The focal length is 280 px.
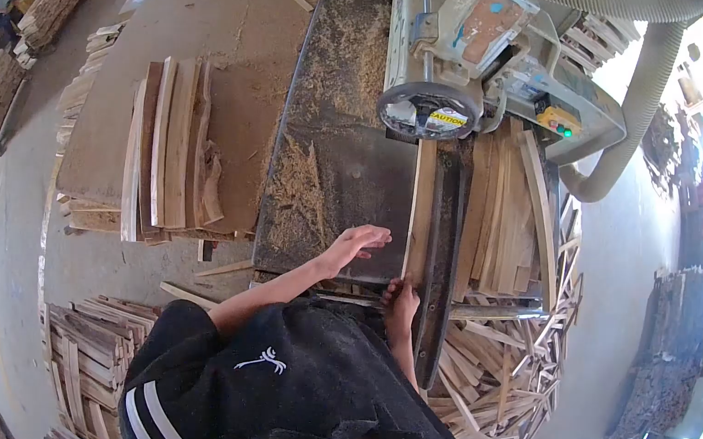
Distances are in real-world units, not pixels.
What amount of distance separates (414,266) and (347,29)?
2.309ft

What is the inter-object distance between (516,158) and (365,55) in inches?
20.12

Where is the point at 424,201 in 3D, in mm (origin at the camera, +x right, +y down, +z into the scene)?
(175, -41, 661)

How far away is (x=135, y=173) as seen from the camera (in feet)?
1.749

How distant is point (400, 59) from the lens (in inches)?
22.14

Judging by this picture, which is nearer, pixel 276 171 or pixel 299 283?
pixel 299 283

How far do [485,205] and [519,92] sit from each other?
33.3cm

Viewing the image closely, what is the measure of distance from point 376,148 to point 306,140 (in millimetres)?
175

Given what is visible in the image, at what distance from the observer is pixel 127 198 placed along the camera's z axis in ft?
1.754

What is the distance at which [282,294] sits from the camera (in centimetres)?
46.2

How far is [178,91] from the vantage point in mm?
582

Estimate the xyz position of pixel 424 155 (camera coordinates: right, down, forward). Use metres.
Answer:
(0.186, -0.159, 0.683)

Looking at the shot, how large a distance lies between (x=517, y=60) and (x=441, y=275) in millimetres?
531

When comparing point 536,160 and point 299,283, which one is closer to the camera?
point 299,283

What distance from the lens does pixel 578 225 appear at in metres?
1.744

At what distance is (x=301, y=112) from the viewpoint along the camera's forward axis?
2.188 feet

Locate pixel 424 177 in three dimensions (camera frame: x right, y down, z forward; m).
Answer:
(0.179, -0.102, 0.672)

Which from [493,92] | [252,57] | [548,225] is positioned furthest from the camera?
[252,57]

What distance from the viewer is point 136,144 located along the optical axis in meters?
0.545

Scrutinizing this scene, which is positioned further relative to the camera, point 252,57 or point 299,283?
point 252,57

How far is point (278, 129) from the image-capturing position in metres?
0.658

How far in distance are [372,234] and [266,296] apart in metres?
0.222

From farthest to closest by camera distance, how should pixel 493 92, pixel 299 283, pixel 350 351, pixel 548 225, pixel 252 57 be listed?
pixel 252 57, pixel 548 225, pixel 493 92, pixel 299 283, pixel 350 351
